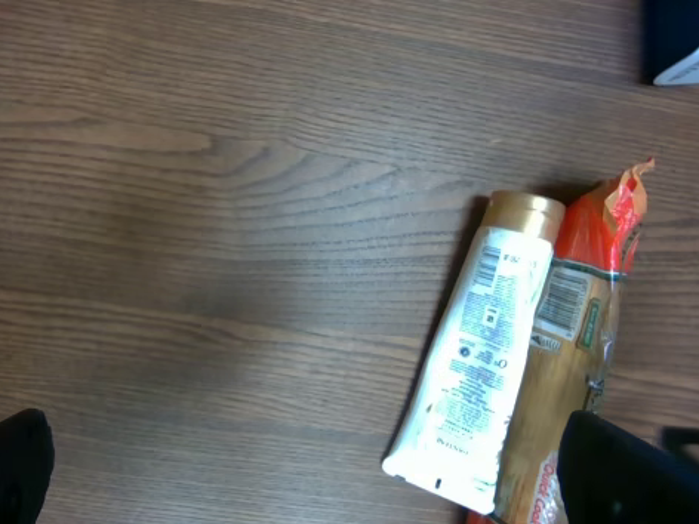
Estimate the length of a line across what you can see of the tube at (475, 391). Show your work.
True size ≈ 21.2 cm
Edge pixels: (434, 494), (553, 202)
Apparent size = √((553 - 434)² + (494 - 202)²) = 315 px
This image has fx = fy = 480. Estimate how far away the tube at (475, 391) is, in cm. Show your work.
Distance = focal length × true size / apparent size = 480 × 21.2 / 315 = 32.3 cm
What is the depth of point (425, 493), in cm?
35.5
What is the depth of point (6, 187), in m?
0.317
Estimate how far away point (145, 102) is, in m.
0.321
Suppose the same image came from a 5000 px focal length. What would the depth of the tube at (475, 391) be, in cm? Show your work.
Distance = focal length × true size / apparent size = 5000 × 21.2 / 315 = 336.5 cm
